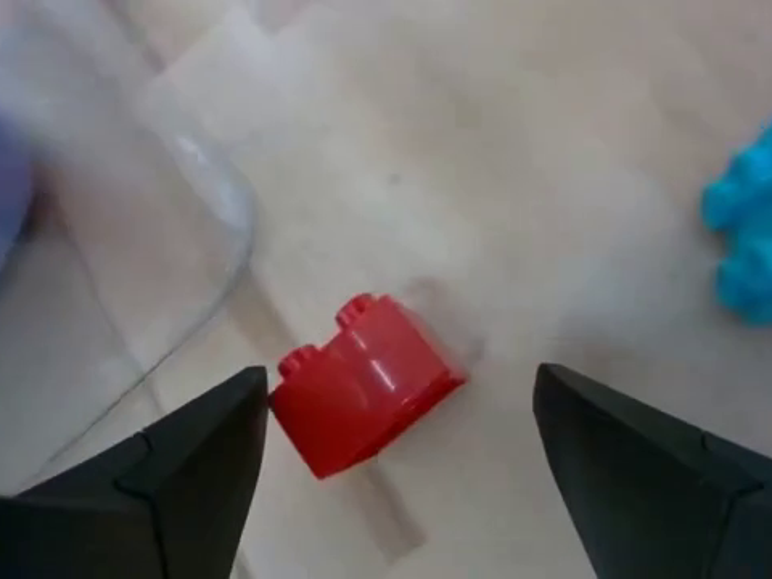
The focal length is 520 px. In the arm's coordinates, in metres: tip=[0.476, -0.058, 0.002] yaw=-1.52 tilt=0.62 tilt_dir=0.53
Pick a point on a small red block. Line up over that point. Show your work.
Small red block: at (365, 383)
Where the gripper would land: (404, 385)
Offset right in the image ≈ -0.004 m
Offset up in the image ≈ 0.000 m
Image right, in the arm's axes = (cos(yaw), sin(yaw)) = (cos(-1.52), sin(-1.52)) = (0.051, -0.999)
Image up, in the arm's axes = (-sin(yaw), cos(yaw)) = (0.999, 0.051)
Move = offset right × image right + offset up × image up = -0.004 × (0.051, -0.999) + 0.000 × (0.999, 0.051) = (0.000, 0.004) m
New position = tip + move = (0.476, -0.058) + (0.000, 0.004) = (0.476, -0.054) m
Length of the move = √(0.000² + 0.004²) = 0.004 m
Lined up before the move (within 0.02 m)? 0.004 < 0.02, so yes
